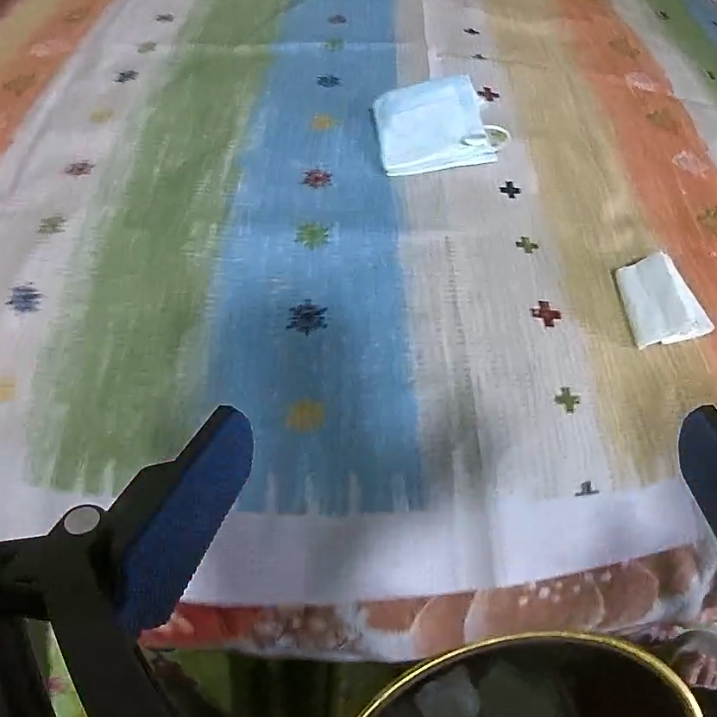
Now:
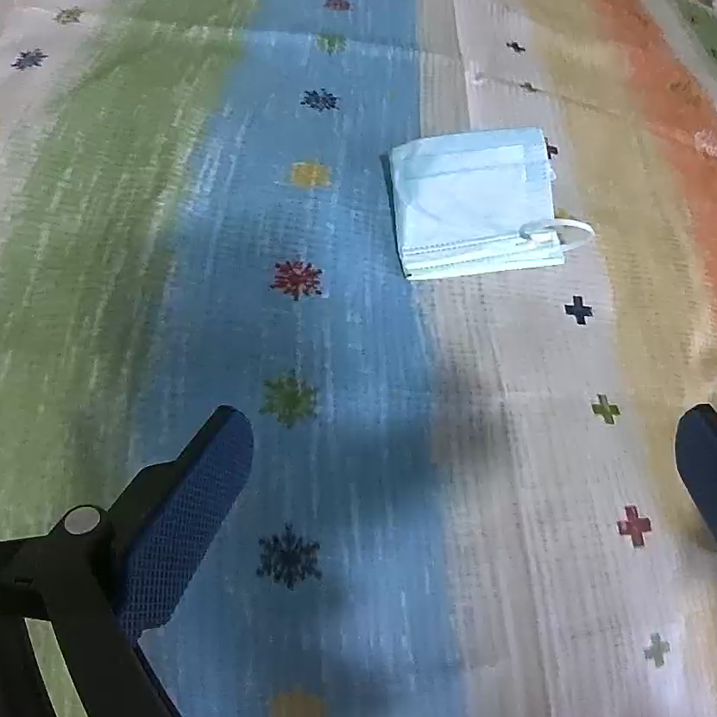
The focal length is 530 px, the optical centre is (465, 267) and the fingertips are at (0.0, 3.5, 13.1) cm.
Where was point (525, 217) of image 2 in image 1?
[463, 131]
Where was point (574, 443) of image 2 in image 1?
[501, 262]
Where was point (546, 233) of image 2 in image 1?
[479, 140]
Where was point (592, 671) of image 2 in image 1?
[511, 399]
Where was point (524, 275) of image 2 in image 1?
[469, 169]
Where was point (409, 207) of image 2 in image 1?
[385, 132]
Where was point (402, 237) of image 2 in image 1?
[383, 151]
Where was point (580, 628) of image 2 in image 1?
[500, 370]
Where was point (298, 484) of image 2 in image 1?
[315, 279]
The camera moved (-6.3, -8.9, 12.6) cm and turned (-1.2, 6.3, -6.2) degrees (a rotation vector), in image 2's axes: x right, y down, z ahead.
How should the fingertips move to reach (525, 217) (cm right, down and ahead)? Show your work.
Match in image 1: (463, 131)
Lens distortion: small
Corrected for the turn = (463, 131) rotated by (1.2, -6.3, 6.2) degrees = (420, 116)
Disparity in x = 420 - 525 = -105 px
Pixels from centre = 420 - 465 = -45 px
Depth = (focal length * move right - pixels from centre * move ahead) / disparity = (530 * (-6.3) - (-45) * 12.6) / (-105) = (-3339 - (-567)) / (-105) = -2772 / (-105) = 26.4 cm
Right of the camera = (x - centre x) * depth / focal length = (525 - 465) * 26.4 / 530 = 3.0 cm
Down from the camera = (y - centre y) * depth / focal length = (217 - 267) * 26.4 / 530 = -2.5 cm
From the fingertips = (right, down, depth) - fingertips = (3.0, -2.5, 26.4) - (0.0, 3.5, 13.1) = (3.0, -6.0, 13.3) cm
If I closed now, would that point be between the fingertips? no
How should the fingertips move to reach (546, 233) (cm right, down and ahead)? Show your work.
Match in image 1: (479, 140)
Lens distortion: small
Corrected for the turn = (479, 140) rotated by (1.2, -6.3, 6.2) degrees = (435, 127)
Disparity in x = 435 - 546 = -111 px
Pixels from centre = 435 - 465 = -30 px
Depth = (focal length * move right - pixels from centre * move ahead) / disparity = (530 * (-6.3) - (-30) * 12.6) / (-111) = (-3339 - (-378)) / (-111) = -2961 / (-111) = 26.7 cm
Right of the camera = (x - centre x) * depth / focal length = (546 - 465) * 26.7 / 530 = 4.1 cm
Down from the camera = (y - centre y) * depth / focal length = (233 - 267) * 26.7 / 530 = -1.7 cm
From the fingertips = (right, down, depth) - fingertips = (4.1, -1.7, 26.7) - (0.0, 3.5, 13.1) = (4.1, -5.2, 13.6) cm
If I closed now, would that point be between the fingertips? no
